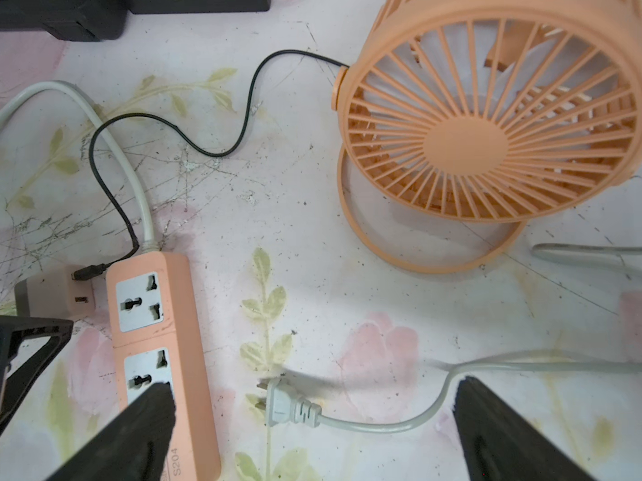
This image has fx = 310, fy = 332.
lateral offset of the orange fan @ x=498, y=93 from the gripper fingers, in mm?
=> right by 74 mm
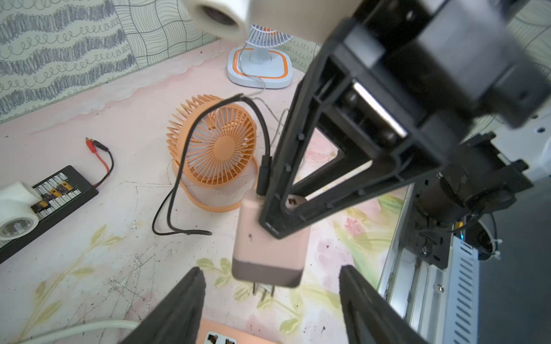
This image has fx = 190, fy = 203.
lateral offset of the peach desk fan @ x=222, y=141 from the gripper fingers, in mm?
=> left by 72 mm
